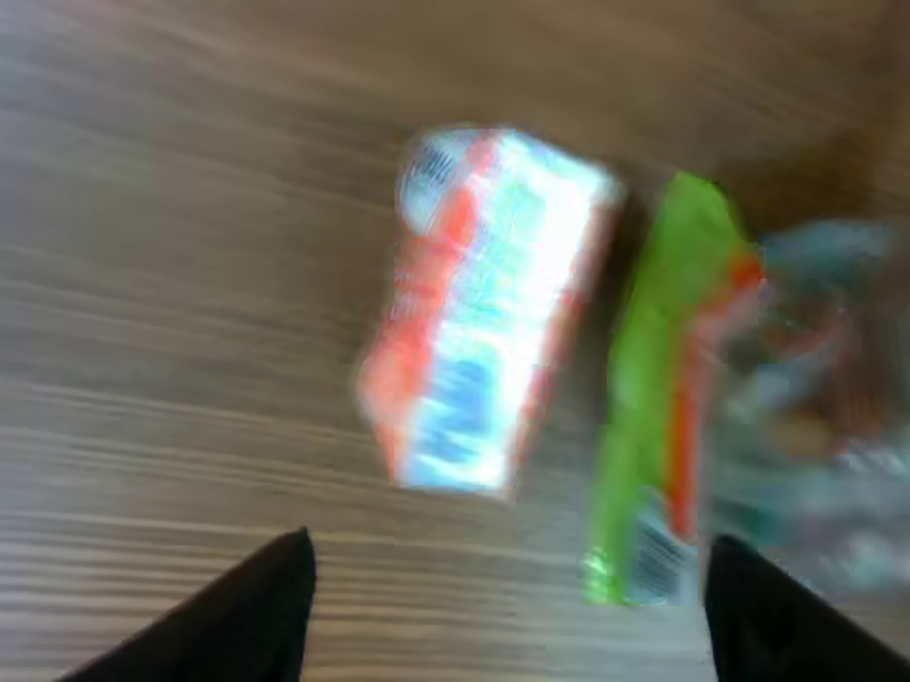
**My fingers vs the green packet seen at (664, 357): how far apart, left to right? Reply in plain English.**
I need to move sideways to line up with the green packet seen at (664, 357), and the move is 4.2cm right.

